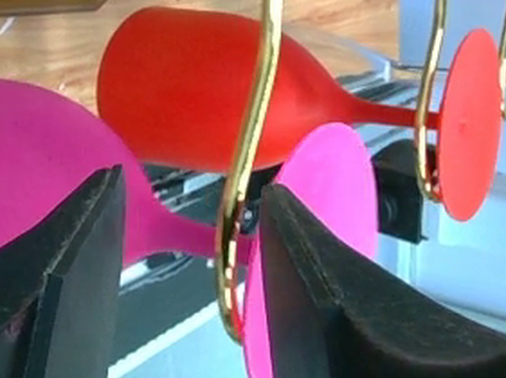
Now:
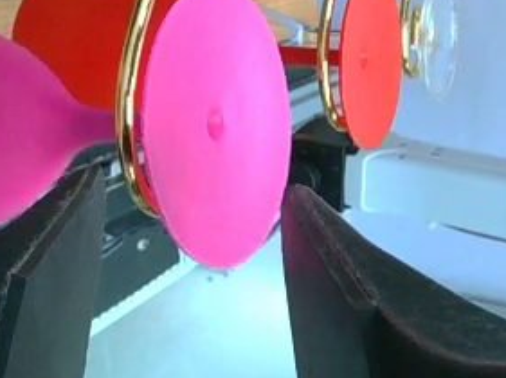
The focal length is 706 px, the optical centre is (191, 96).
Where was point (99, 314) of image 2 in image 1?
[164, 331]
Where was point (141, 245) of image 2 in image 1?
[210, 262]
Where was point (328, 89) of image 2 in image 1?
[424, 153]
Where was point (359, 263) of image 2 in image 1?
on the gripper
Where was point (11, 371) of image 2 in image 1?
on the gripper
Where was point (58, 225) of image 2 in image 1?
on the gripper
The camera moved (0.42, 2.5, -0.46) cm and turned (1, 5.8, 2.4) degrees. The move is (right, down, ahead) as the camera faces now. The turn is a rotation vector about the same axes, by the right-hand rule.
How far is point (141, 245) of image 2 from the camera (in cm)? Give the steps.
Same point in image 1: (210, 262)
Lens distortion: small
With the camera's turn undone = (210, 262) rotated by (-1, -5.8, -2.4) degrees = (146, 276)
Parallax in y = 276 - 245 = 31 px
Pixels from centre = 276 - 96 = 180 px
Depth = (focal length * move down - pixels from centre * move ahead) / parallax = (706 * 2.5 - 180 * (-0.46)) / 31 = (1765 - (-82.8)) / 31 = 1847.8 / 31 = 59.6 cm
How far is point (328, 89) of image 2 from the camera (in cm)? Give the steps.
Same point in image 1: (424, 153)
Lens distortion: small
With the camera's turn undone = (424, 153) rotated by (-1, -5.8, -2.4) degrees = (350, 156)
Parallax in y = 156 - 89 = 67 px
Pixels from centre = 156 - 96 = 60 px
Depth = (focal length * move down - pixels from centre * move ahead) / parallax = (706 * 2.5 - 60 * (-0.46)) / 67 = (1765 - (-27.6)) / 67 = 1792.6 / 67 = 26.8 cm
